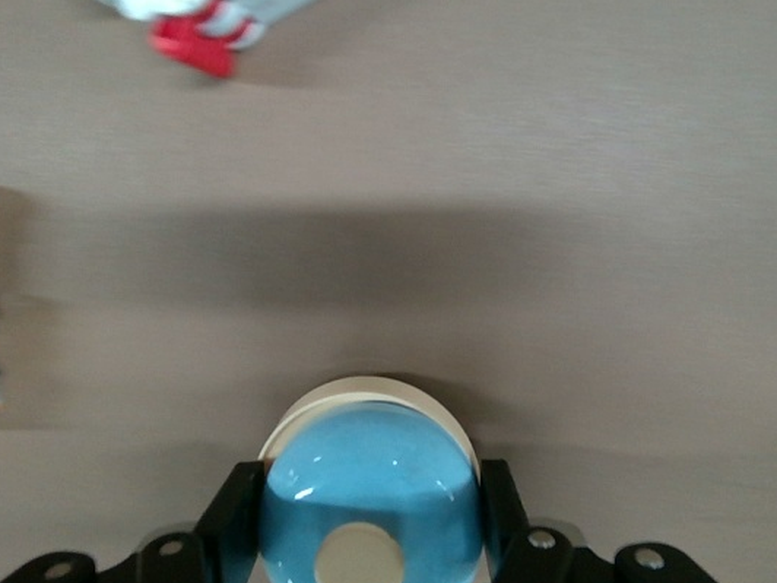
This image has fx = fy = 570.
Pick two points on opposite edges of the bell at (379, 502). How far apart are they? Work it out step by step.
True size ≈ 5.1 cm
Edges: (262, 502), (478, 502)
Apparent size = 478 − 262 = 216 px
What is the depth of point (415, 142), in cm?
15.5
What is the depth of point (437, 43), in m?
0.151
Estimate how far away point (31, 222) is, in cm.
17.0
